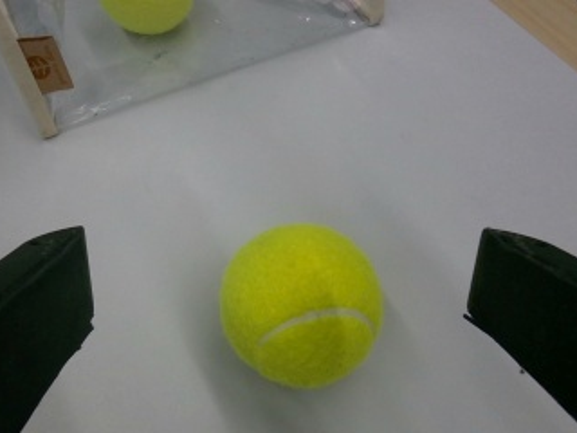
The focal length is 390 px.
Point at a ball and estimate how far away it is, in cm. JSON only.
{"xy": [302, 304], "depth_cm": 13.4}
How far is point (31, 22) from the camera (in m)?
0.279
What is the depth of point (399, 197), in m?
0.226
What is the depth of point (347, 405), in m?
0.179
